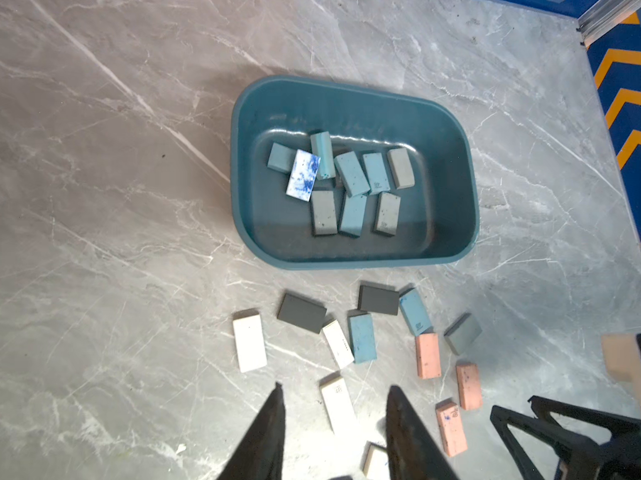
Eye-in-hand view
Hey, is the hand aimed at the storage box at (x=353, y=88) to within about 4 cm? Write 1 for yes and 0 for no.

0

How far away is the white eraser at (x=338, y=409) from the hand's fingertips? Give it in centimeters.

roughly 20.2 cm

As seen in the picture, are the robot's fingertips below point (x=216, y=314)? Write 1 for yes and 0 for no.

1

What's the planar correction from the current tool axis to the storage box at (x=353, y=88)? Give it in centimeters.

right 1.5 cm, then up 9.3 cm

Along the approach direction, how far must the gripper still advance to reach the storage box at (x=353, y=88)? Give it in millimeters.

roughly 242 mm

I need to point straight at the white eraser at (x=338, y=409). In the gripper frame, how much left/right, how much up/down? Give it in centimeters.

right 0.1 cm, then down 16.8 cm

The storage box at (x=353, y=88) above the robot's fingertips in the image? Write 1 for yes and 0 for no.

1

